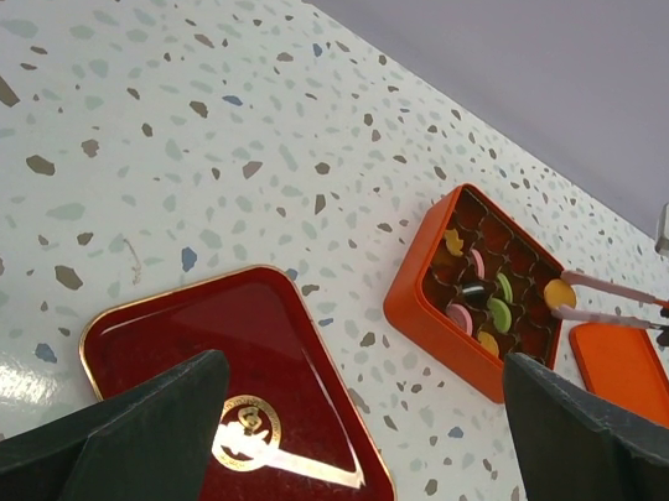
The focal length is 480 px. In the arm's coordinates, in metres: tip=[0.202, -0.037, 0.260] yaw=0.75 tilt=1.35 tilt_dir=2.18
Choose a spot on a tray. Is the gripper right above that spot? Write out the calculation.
Tray: pixel (430, 277)
Going straight down, the gripper lands at: (187, 456)
Gap right in the picture ≈ 0.194 m
Gap up in the picture ≈ 0.180 m
Picture right, in the arm's axes = (cos(yaw), sin(yaw)) = (cos(0.75), sin(0.75)) = (0.732, 0.682)
Picture up, in the arm's axes = (-sin(yaw), cos(yaw)) = (-0.682, 0.732)
Move = gap right × picture right + gap up × picture up = 0.194 × (0.732, 0.682) + 0.180 × (-0.682, 0.732) = (0.019, 0.264) m
Goal = tip + move = (0.202, -0.037) + (0.019, 0.264) = (0.221, 0.227) m
Distance to move = √(0.019² + 0.264²) = 0.265 m
Lined up (within 0.02 m)? 0.265 ≥ 0.02, so no
